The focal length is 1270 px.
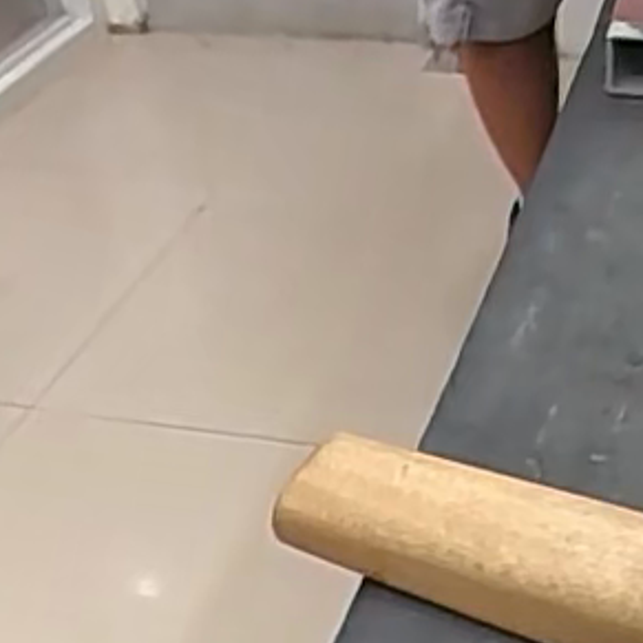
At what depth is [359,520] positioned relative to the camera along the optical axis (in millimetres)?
295

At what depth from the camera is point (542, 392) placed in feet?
1.17

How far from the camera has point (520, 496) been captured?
0.932 ft

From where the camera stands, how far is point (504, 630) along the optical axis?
282 mm

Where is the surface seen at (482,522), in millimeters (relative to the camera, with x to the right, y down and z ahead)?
(36, 45, 280)

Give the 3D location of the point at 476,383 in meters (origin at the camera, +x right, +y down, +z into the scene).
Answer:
(0.045, 0.018, 0.368)

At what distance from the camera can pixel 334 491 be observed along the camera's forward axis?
0.30 meters

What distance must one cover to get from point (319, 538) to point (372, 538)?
0.02 meters

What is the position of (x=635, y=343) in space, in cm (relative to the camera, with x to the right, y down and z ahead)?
(9.2, 0.6, 36.5)

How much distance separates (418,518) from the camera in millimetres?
288

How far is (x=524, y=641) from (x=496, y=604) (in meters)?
0.01

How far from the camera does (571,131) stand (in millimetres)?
492

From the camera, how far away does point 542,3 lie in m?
1.53

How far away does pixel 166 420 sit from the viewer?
163.7cm
